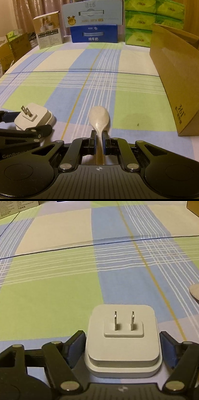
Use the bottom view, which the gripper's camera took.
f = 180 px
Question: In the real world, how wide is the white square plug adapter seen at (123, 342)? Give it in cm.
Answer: Best guess: 5.5 centimetres.

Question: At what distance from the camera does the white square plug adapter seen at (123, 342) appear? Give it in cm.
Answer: Looks like 12.8 centimetres.

